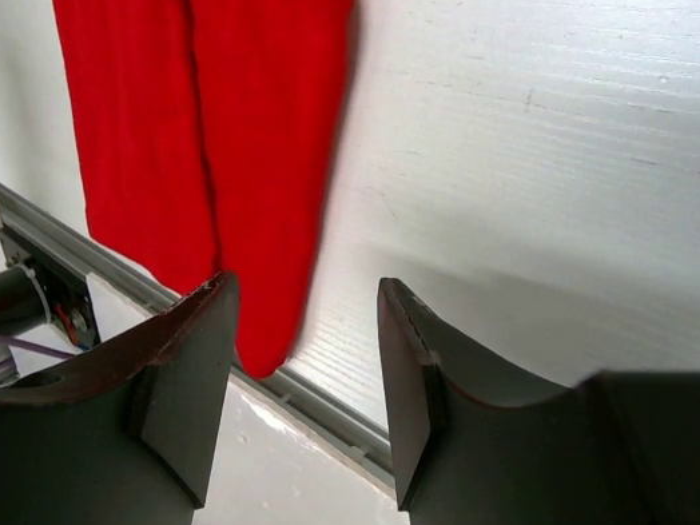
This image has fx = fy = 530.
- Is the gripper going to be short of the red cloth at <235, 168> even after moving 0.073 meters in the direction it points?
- yes
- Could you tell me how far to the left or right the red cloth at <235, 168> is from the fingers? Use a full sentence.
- The left-right offset of the red cloth at <235, 168> with respect to the end effector is 3.8 centimeters left.
